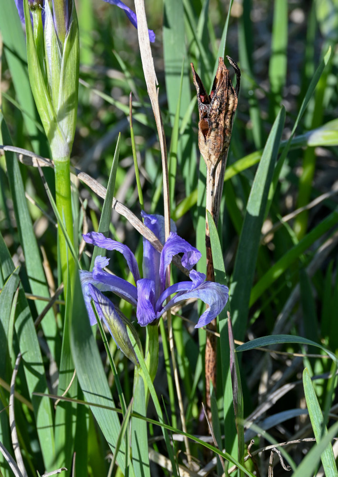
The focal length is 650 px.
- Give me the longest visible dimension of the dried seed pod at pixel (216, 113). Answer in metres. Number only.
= 0.037
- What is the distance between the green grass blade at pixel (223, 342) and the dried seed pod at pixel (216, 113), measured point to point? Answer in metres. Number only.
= 0.080
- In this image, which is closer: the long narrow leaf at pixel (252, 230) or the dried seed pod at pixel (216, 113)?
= dried seed pod
